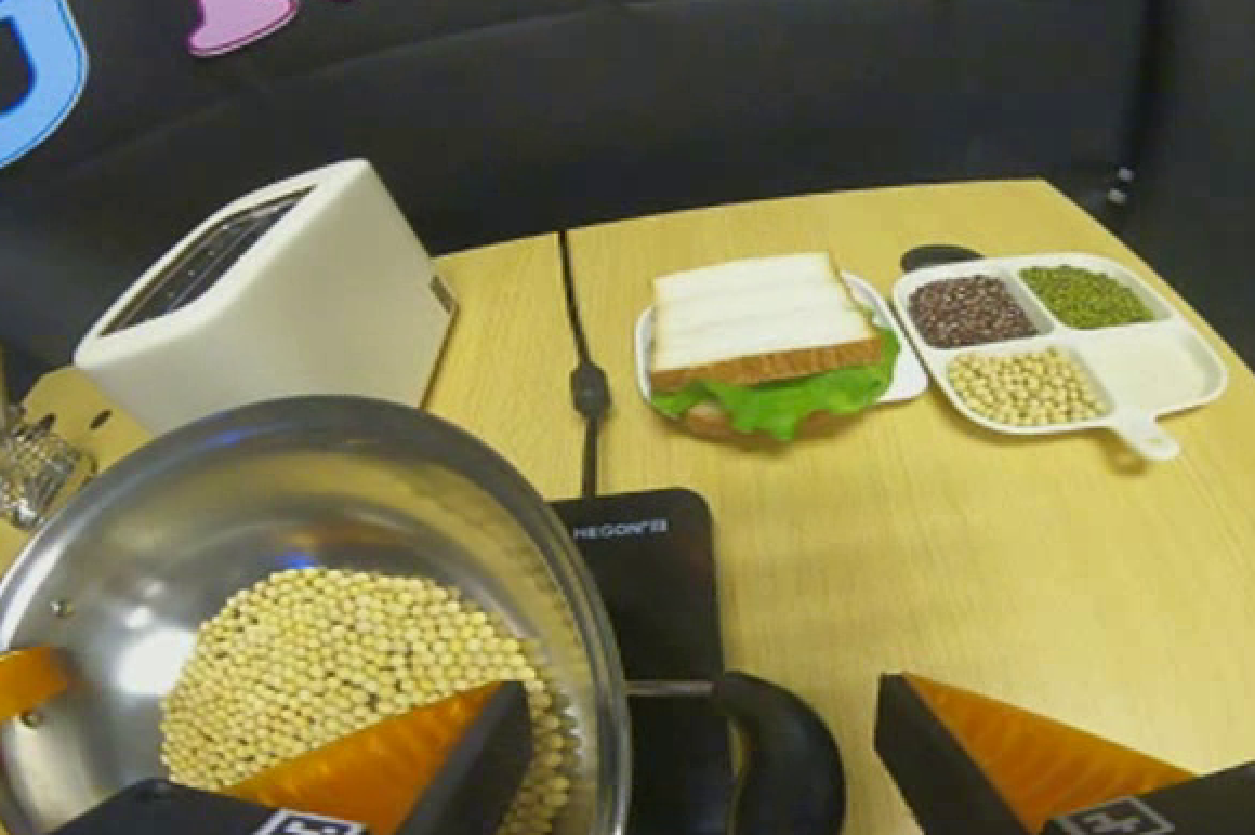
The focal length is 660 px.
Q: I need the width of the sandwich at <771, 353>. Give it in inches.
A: 4.2 inches
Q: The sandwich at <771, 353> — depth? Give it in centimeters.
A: 27.2 centimeters
